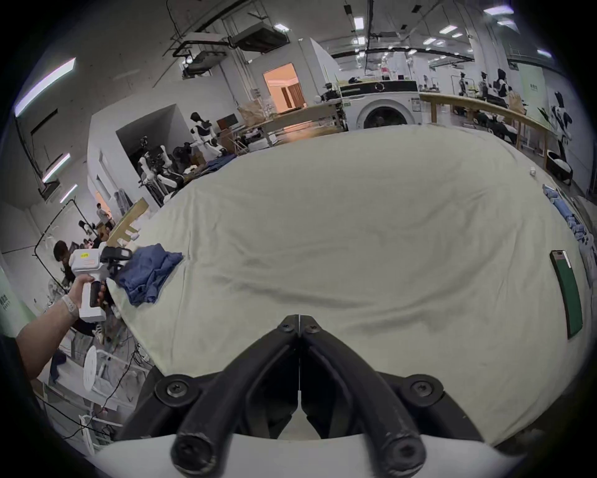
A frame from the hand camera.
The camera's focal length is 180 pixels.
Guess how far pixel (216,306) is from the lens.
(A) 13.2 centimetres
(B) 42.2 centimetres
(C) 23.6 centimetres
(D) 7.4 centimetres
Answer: C
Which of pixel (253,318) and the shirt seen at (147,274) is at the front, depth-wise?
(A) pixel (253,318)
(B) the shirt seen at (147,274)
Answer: A
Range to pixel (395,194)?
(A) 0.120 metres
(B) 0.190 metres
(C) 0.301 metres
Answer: C
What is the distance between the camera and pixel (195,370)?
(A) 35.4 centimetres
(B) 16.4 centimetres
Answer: B
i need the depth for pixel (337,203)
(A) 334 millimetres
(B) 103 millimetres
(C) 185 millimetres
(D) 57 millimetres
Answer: A
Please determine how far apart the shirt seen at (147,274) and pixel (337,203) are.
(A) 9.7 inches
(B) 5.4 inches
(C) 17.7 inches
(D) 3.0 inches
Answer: C
